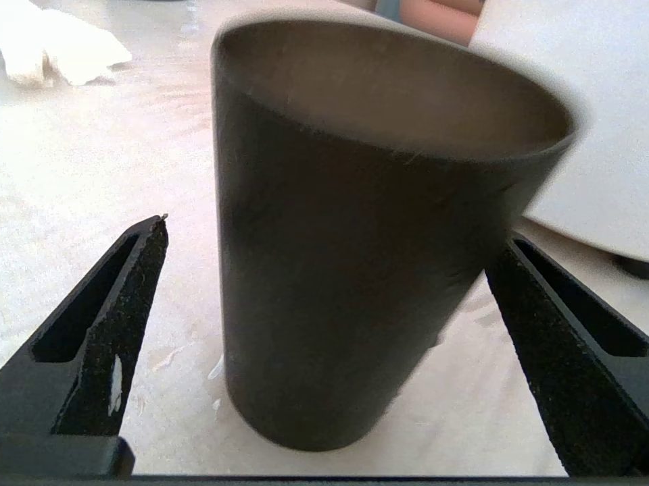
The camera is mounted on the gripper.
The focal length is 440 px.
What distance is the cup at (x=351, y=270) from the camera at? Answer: I'd estimate 9.3 cm.
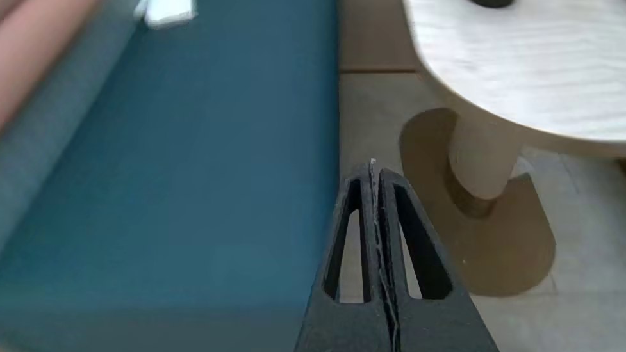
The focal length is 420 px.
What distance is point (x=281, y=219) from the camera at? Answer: I'd estimate 63.4 cm.
